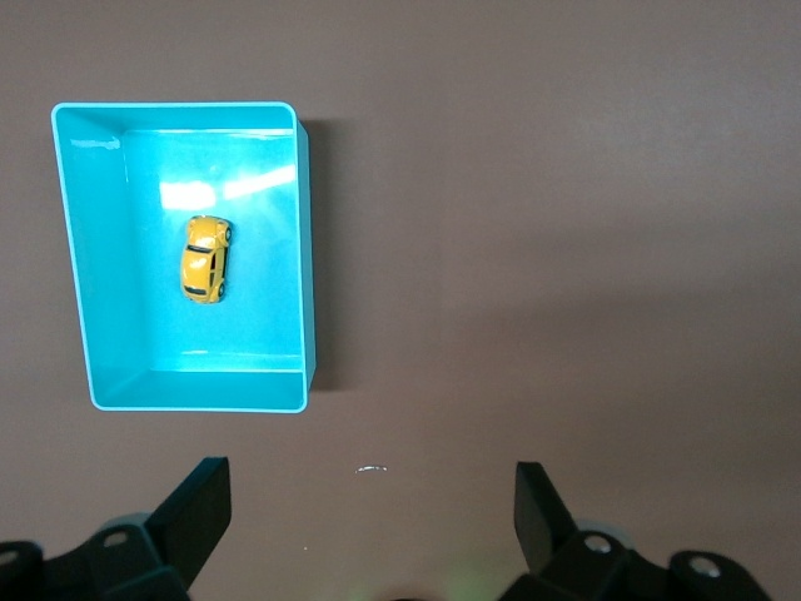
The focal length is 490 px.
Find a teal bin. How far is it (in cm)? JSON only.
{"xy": [143, 168], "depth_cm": 57.9}
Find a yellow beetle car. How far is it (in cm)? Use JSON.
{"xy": [204, 262], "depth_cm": 56.7}
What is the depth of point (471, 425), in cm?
64.2
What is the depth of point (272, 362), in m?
0.627
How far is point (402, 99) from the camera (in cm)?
55.9
